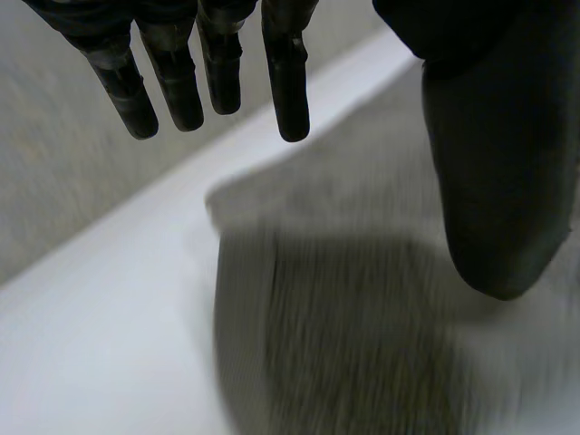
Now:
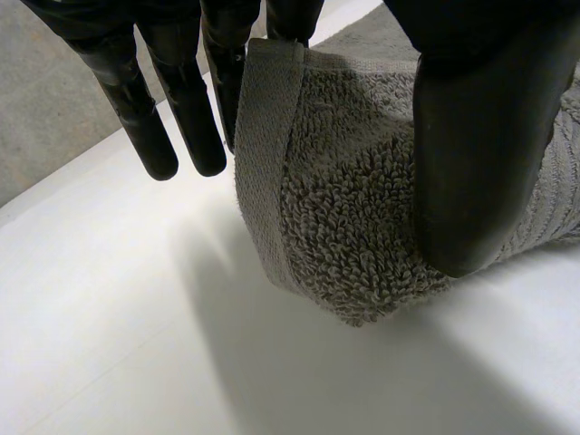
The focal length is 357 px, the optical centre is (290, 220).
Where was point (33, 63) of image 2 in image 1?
[15, 170]
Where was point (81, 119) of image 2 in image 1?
[60, 218]
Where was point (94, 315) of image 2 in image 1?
out of view
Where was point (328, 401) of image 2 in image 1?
out of view
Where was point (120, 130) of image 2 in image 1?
[100, 226]
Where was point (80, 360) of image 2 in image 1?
out of view
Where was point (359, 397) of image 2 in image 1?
out of view
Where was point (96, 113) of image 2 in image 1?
[76, 211]
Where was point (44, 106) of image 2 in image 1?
[23, 209]
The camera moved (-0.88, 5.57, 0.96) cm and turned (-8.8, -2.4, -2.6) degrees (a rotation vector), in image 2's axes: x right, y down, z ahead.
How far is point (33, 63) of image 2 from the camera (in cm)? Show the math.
Same point in image 1: (15, 170)
Lens distortion: small
Corrected for the turn = (15, 170) rotated by (8.8, 2.4, 2.6) degrees = (33, 103)
Parallax in y = 103 - 63 = 40 px
Pixels from centre = 103 - 220 = -117 px
Depth = (focal length * move down - pixels from centre * move ahead) / parallax = (357 * 5.57 - (-117) * 0.96) / 40 = (1988.49 - (-112.32)) / 40 = 2100.81 / 40 = 52.5 cm
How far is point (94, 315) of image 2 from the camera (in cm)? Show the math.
Same point in image 1: out of view, so can't triangulate
Depth by eye ≈ 27.3 cm
